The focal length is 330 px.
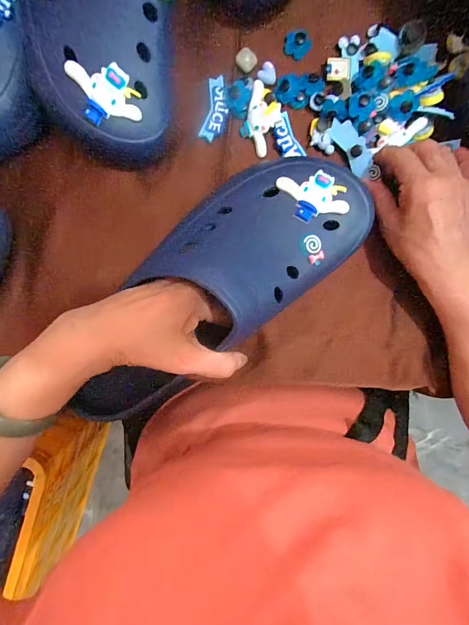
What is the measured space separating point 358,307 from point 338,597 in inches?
9.23

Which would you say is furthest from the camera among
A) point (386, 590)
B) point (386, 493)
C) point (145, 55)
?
point (145, 55)

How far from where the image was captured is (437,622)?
15.4 centimetres

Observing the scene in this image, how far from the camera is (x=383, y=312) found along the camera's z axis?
0.329 metres

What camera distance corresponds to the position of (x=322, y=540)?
7.30 inches

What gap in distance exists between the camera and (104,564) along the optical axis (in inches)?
7.79

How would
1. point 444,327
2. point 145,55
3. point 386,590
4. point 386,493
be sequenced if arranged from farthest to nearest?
point 444,327 → point 145,55 → point 386,493 → point 386,590

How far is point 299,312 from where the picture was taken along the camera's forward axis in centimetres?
33.2

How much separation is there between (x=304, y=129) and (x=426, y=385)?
282mm

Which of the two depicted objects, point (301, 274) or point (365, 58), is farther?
point (365, 58)

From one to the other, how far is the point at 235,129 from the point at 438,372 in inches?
12.12

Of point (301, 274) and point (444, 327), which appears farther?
point (444, 327)

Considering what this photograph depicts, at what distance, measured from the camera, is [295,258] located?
0.842ft

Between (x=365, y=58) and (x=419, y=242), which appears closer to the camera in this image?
(x=419, y=242)

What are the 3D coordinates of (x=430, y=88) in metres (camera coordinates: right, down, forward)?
(0.180, -0.206, 0.305)

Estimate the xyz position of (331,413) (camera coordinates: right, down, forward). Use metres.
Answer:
(0.096, 0.099, 0.325)

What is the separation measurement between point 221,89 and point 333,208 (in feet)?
0.559

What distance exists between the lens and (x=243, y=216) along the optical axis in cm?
26.3

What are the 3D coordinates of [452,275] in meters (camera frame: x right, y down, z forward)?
(0.180, -0.031, 0.274)

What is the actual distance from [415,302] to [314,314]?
97mm

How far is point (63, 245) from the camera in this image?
0.320m

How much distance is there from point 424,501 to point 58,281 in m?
0.346

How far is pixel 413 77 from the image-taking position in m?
0.305
